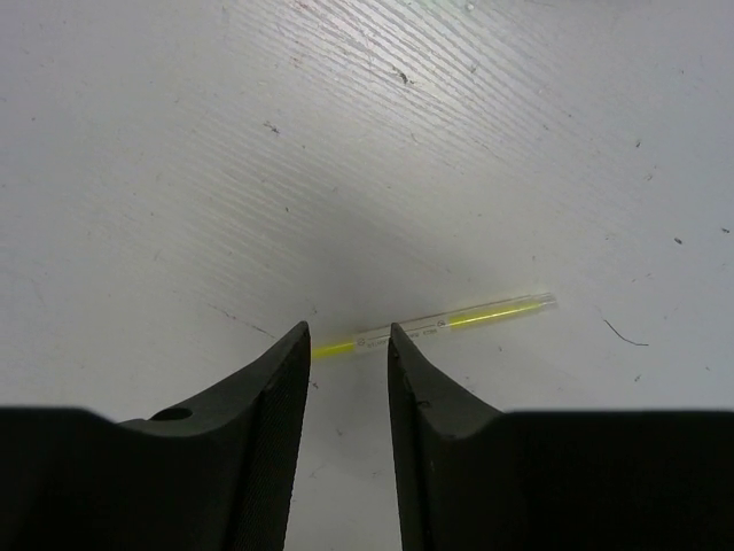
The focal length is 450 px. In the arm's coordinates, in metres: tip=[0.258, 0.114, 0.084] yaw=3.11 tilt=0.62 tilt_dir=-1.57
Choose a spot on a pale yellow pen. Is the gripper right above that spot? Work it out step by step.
Pale yellow pen: pixel (431, 326)
Going straight down, the gripper lands at: (357, 276)
Error right in the picture ≈ 0.038 m
Error up in the picture ≈ -0.026 m
Picture right, in the arm's axes = (cos(yaw), sin(yaw)) = (cos(3.11), sin(3.11)) = (-1.000, 0.032)
Picture up, in the arm's axes = (-sin(yaw), cos(yaw)) = (-0.032, -1.000)
Move = error right · picture right + error up · picture up = 0.038 · (-1.000, 0.032) + (-0.026) · (-0.032, -1.000) = (-0.037, 0.027) m
Target = tip + move = (0.258, 0.114) + (-0.037, 0.027) = (0.221, 0.141) m
Distance to move = √((-0.037)² + 0.027²) = 0.046 m
Lined up (within 0.02 m)? 0.046 ≥ 0.02, so no
